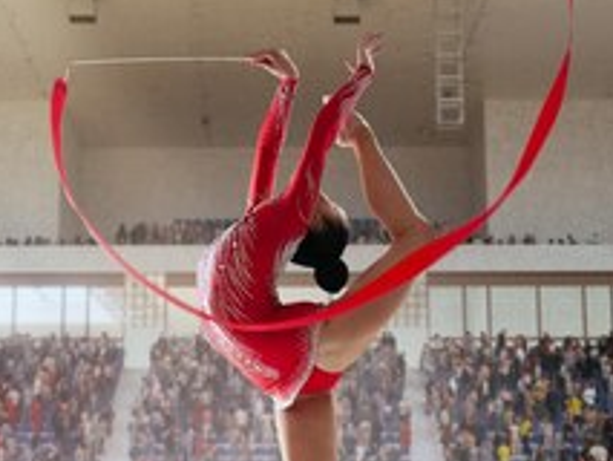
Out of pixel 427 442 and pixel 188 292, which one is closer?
pixel 427 442

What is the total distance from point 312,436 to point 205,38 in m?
22.2

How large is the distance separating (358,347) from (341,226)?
1.14ft

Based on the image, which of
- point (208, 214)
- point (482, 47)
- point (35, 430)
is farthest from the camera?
point (208, 214)

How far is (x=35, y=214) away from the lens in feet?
95.4

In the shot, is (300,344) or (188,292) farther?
(188,292)

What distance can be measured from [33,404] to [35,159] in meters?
8.54

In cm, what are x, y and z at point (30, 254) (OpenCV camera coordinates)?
(-589, 52, 2769)

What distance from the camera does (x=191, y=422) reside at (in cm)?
2120

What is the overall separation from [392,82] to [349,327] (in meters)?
24.8

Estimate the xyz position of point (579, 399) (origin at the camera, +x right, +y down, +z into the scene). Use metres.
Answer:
(4.62, 2.86, 22.32)

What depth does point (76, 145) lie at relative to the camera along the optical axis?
32.3 m

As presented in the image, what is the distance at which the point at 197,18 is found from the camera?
24.2 meters

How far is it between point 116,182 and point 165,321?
6488 millimetres

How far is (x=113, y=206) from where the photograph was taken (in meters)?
33.0

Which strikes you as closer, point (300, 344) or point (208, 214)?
point (300, 344)

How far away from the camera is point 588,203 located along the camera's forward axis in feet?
96.4

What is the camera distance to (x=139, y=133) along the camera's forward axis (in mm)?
32172

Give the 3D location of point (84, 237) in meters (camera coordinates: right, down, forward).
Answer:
(-4.93, 0.16, 28.98)

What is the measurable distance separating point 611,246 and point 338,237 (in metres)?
25.3

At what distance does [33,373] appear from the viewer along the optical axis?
2366cm

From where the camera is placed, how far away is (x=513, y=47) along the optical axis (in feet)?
85.8

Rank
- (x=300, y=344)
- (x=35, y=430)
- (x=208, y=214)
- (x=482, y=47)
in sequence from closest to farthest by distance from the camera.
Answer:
(x=300, y=344) → (x=35, y=430) → (x=482, y=47) → (x=208, y=214)
